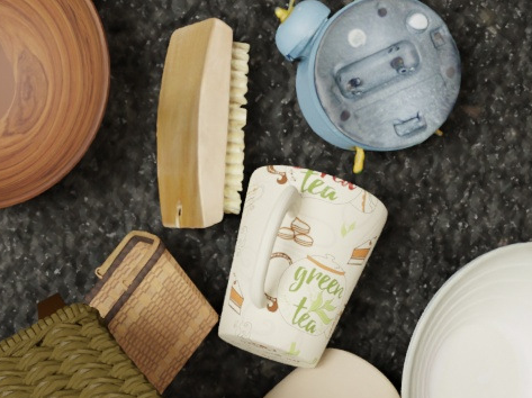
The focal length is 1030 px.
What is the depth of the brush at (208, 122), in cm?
60.1
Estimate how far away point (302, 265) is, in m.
0.53
